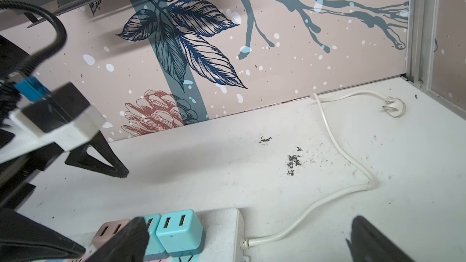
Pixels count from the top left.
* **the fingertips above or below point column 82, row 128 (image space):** below
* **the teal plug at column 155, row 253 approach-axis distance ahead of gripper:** 8.5 centimeters
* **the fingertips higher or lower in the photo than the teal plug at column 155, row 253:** higher
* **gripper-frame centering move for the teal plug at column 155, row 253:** 10.9 centimeters left / 16.6 centimeters down
